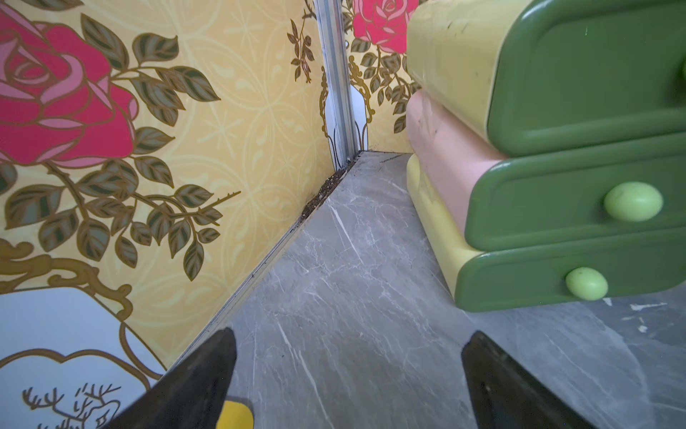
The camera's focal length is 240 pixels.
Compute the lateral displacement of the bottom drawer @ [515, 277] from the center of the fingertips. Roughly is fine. Right: 14 centimeters
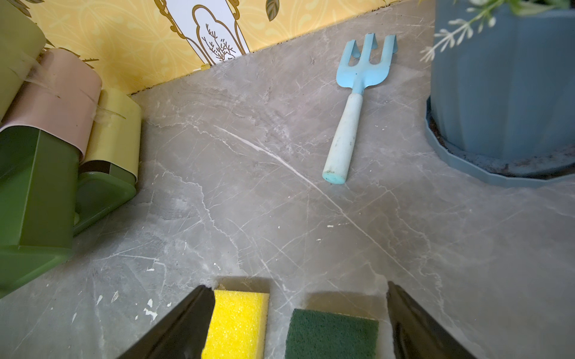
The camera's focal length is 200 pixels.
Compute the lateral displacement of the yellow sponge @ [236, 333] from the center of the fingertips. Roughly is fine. Left: 5 centimeters
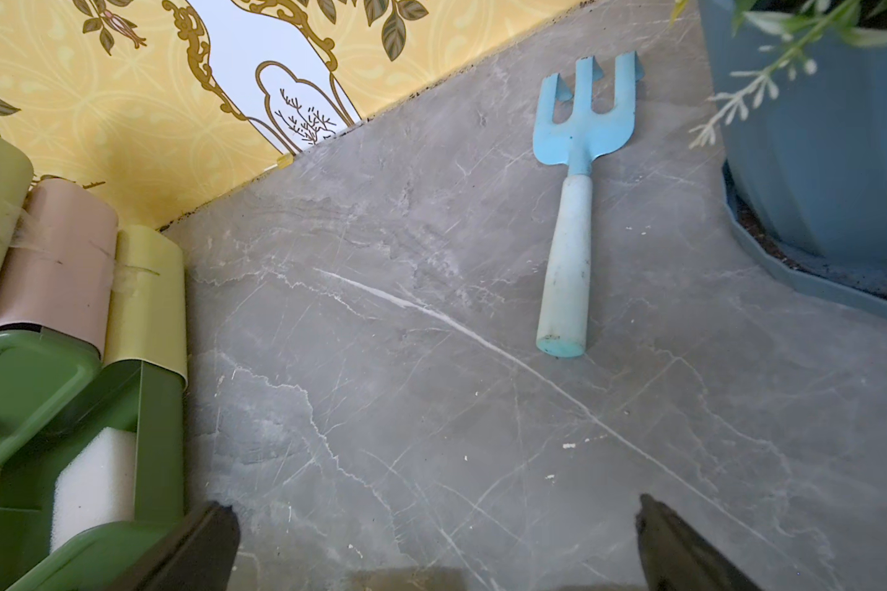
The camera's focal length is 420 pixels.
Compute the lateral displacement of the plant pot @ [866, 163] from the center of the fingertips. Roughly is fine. Right: 14 centimeters
